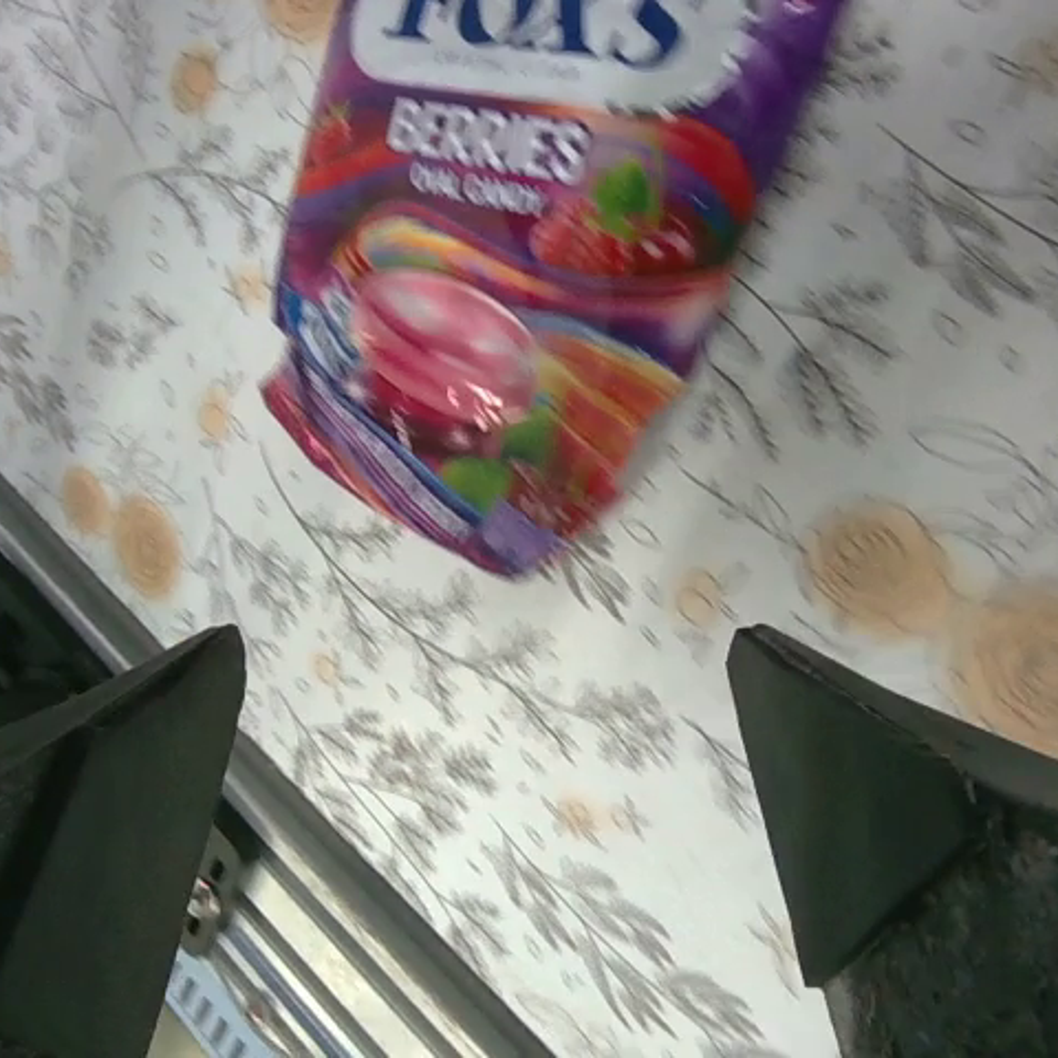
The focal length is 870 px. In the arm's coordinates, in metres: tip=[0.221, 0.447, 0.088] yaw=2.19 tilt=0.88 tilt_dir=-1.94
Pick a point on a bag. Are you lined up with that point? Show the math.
Bag: pixel (534, 177)
Going straight down, the gripper lands at: (666, 568)
Offset right in the image ≈ -0.018 m
Offset up in the image ≈ 0.087 m
Image right, in the arm's axes = (cos(yaw), sin(yaw)) = (cos(2.19), sin(2.19)) = (-0.580, 0.814)
Image up, in the arm's axes = (-sin(yaw), cos(yaw)) = (-0.814, -0.580)
Move = offset right × image right + offset up × image up = -0.018 × (-0.580, 0.814) + 0.087 × (-0.814, -0.580) = (-0.060, -0.065) m
Goal = tip + move = (0.221, 0.447) + (-0.060, -0.065) = (0.161, 0.382) m
Distance to move = √((-0.060)² + (-0.065)²) = 0.088 m
Lined up (within 0.02 m)? 0.088 ≥ 0.02, so no
